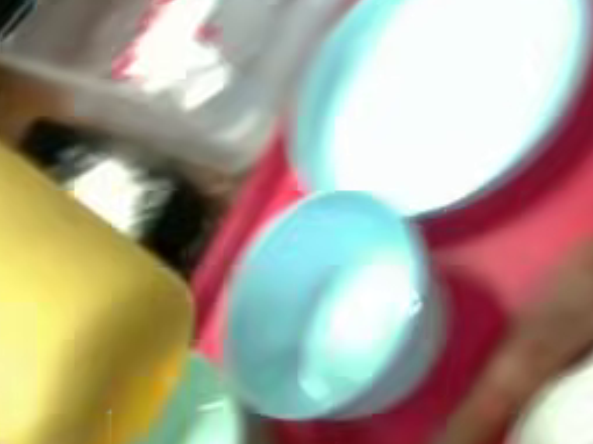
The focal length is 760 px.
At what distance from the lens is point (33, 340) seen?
166 mm

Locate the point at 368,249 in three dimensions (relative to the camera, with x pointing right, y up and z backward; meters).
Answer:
(0.039, -0.015, -0.409)

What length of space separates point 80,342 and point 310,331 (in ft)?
0.836

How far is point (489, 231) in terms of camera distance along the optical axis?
1.221 ft

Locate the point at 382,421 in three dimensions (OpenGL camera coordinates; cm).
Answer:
(4.2, -9.7, -36.3)

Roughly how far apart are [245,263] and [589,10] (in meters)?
0.216

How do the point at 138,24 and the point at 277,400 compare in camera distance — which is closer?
the point at 277,400

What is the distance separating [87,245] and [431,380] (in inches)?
8.64

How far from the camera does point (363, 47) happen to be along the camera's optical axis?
48.5 cm

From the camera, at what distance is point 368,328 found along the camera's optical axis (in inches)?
15.36

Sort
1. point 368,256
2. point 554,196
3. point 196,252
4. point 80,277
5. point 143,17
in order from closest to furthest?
1. point 80,277
2. point 554,196
3. point 368,256
4. point 196,252
5. point 143,17

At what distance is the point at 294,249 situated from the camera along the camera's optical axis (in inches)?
16.22

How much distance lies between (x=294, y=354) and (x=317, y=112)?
0.158 metres

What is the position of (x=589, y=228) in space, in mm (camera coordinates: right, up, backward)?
(131, -3, -338)

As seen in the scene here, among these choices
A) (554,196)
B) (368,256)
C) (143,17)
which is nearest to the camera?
(554,196)

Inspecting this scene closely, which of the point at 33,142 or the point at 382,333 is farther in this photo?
the point at 33,142

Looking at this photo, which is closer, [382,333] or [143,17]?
[382,333]

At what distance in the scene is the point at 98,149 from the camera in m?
0.665

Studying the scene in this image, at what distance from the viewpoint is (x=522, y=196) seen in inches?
14.53

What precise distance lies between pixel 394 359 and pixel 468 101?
0.529ft

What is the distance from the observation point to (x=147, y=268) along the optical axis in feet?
0.613

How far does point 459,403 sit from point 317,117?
20.9 cm

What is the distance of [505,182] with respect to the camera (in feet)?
1.234
